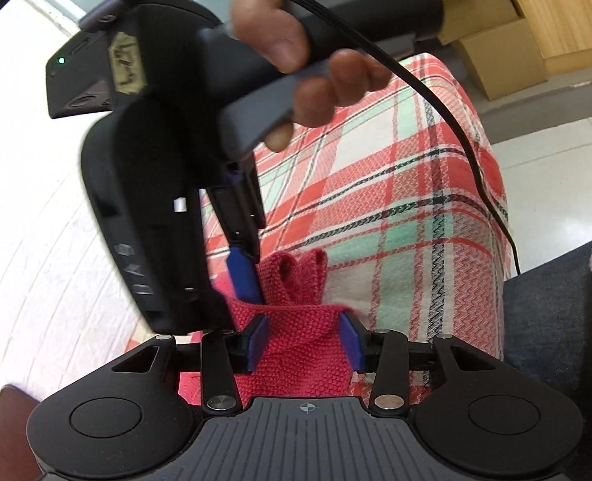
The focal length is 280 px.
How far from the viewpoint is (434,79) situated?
0.260 meters

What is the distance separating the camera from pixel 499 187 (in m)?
0.199

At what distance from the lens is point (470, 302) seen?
0.393 feet

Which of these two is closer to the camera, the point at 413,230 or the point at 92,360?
the point at 413,230

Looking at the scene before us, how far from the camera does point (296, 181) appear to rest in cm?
35.8

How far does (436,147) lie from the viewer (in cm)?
19.3

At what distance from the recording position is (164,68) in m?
0.080

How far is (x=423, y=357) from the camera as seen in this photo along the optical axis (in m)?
0.080

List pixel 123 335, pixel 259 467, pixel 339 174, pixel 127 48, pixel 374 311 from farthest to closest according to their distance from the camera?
pixel 123 335 → pixel 339 174 → pixel 374 311 → pixel 127 48 → pixel 259 467

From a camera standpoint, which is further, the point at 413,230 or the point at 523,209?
the point at 523,209

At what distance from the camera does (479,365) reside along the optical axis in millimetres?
68

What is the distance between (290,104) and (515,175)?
1.094 m

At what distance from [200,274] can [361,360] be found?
71mm

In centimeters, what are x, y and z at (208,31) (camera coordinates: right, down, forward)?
(-3.7, -8.6, 9.0)

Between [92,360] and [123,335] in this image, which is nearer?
[92,360]

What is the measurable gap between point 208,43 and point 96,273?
60.4 cm

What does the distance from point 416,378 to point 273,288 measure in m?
0.104

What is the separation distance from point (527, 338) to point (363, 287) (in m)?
0.166

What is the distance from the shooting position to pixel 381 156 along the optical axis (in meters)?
0.240

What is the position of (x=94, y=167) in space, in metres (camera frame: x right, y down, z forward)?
(-0.062, -0.023, 0.070)

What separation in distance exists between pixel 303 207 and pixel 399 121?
5.23 inches

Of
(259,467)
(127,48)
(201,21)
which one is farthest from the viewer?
(201,21)

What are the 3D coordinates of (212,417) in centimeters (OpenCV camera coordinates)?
(-1.9, 4.0, 5.4)
